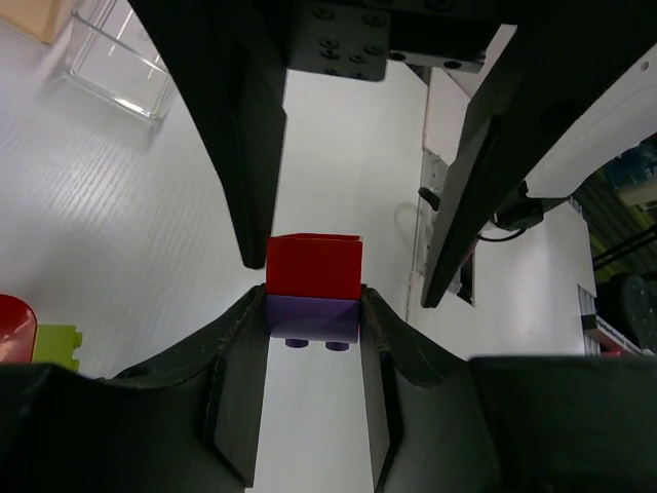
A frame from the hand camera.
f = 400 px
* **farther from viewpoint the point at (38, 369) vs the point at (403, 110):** the point at (403, 110)
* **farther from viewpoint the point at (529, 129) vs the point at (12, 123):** the point at (12, 123)
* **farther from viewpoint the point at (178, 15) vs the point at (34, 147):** the point at (34, 147)
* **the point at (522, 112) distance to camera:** 9.3 cm
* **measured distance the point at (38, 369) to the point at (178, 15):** 8.2 cm
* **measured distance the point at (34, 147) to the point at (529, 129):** 31.1 cm
